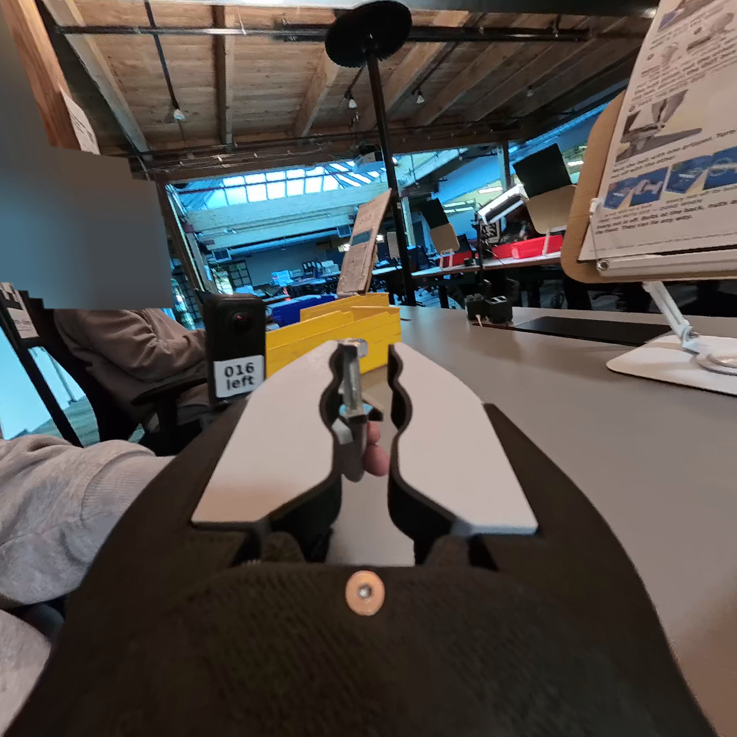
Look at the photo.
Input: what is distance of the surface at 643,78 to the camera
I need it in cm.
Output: about 38.3 cm
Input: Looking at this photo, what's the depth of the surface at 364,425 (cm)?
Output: about 15.9 cm
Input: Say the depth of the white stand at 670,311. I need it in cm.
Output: about 42.4 cm
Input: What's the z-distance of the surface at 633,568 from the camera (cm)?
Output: about 5.9 cm
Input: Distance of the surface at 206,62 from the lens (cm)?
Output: about 372.2 cm
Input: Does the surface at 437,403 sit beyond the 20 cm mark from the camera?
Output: no
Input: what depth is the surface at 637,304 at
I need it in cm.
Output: about 172.4 cm
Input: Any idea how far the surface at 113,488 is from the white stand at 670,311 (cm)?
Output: about 63.7 cm
